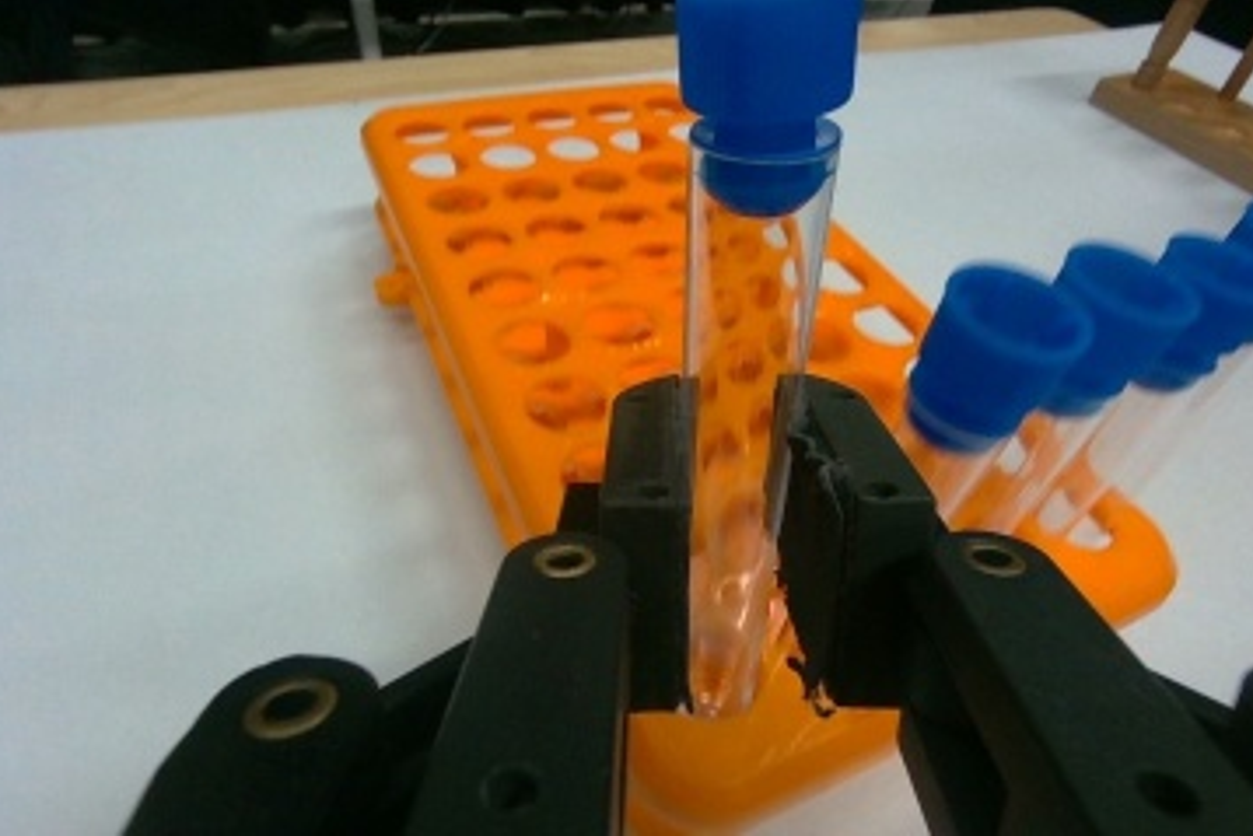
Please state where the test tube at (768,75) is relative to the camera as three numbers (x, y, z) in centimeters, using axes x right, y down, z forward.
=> (0.8, -2.7, 5.9)
